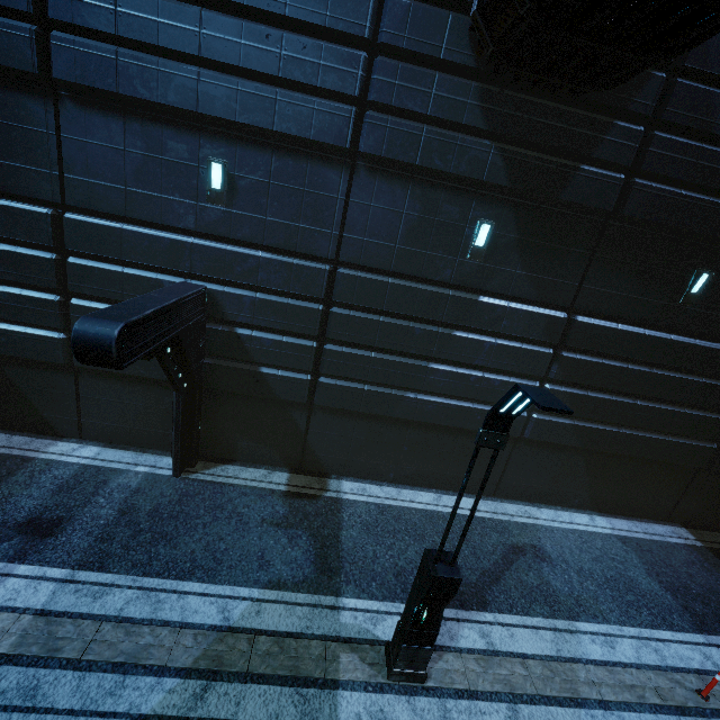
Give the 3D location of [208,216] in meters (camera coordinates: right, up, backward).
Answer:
(-3.37, 3.19, -8.02)

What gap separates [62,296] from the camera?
841cm

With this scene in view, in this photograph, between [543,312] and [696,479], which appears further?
[696,479]

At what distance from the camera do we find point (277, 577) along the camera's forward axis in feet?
24.0

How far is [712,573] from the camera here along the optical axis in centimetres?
1001

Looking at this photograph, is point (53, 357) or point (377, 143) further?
point (53, 357)

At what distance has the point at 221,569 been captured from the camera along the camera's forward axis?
7.24 m

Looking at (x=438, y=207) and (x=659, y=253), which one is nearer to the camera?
(x=438, y=207)

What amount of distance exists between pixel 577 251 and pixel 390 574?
28.3ft

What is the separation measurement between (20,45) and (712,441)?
62.8ft

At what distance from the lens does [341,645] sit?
20.9 feet

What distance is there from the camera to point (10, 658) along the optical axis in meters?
5.34

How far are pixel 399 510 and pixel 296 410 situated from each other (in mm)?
3936

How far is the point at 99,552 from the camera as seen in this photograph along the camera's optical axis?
7062 mm

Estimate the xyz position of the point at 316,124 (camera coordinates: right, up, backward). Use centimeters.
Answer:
(-88, 478, -730)

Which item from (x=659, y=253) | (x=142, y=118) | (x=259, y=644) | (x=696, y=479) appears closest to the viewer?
(x=259, y=644)

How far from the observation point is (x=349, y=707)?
5598 mm

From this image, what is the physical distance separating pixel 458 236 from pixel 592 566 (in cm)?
909

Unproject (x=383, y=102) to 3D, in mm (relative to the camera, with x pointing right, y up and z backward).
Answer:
(462, 5155, -7219)

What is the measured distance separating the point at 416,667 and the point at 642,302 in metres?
9.59

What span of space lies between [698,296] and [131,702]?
14.0m

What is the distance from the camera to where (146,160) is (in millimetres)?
7586

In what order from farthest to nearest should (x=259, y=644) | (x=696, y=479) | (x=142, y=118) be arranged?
(x=696, y=479)
(x=142, y=118)
(x=259, y=644)
